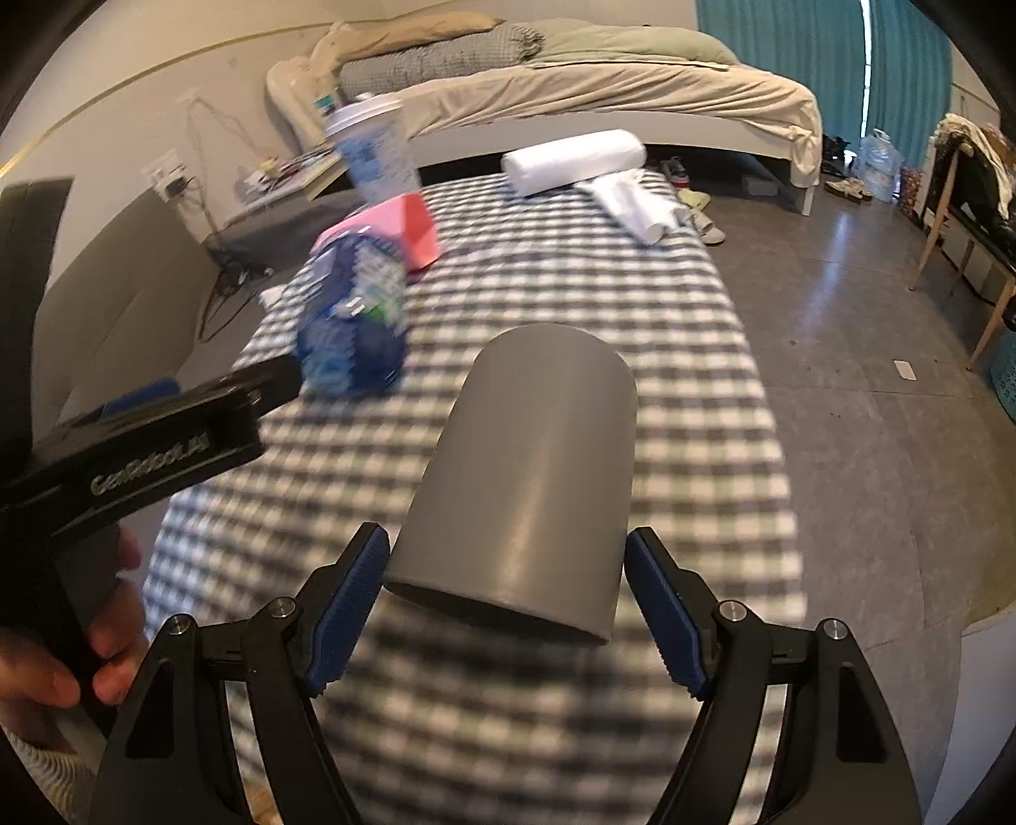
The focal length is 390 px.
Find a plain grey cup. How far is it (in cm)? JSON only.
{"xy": [513, 531], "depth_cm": 9.2}
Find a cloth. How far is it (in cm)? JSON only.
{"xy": [446, 720], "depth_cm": 12.3}
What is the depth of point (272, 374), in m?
0.123
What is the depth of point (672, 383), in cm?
19.3
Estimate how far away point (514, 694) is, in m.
0.126
